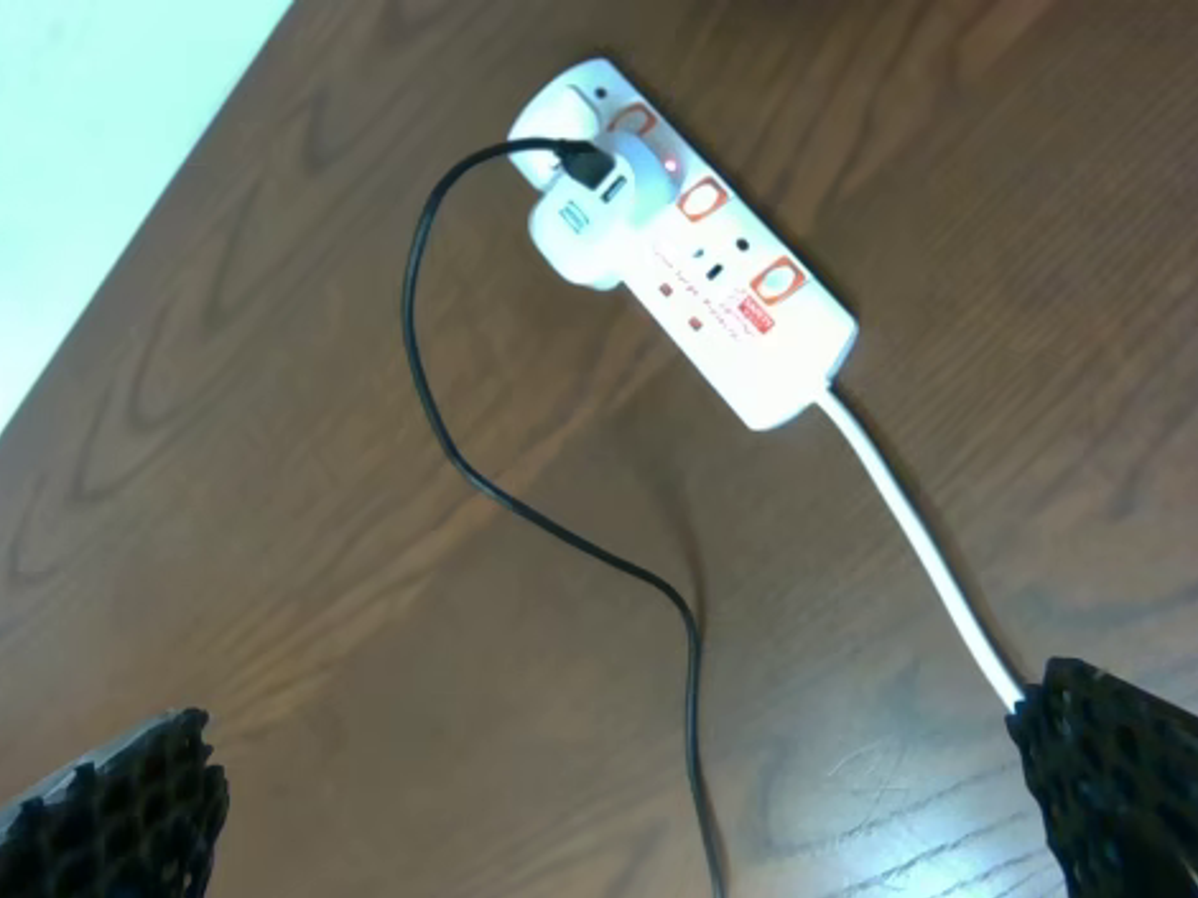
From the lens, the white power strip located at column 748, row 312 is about 37 cm away.
